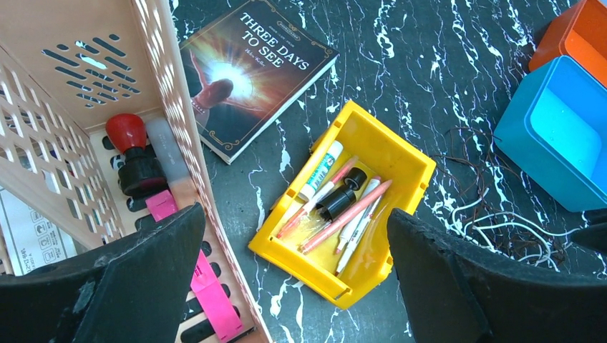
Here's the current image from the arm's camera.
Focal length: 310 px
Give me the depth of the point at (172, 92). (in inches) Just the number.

7.1

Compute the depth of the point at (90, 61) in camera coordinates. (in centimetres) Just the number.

22.7

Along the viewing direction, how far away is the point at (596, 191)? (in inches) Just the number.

16.8

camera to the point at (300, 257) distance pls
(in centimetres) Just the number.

30.1

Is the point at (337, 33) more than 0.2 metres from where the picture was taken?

yes

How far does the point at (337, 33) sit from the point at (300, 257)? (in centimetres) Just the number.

32.6

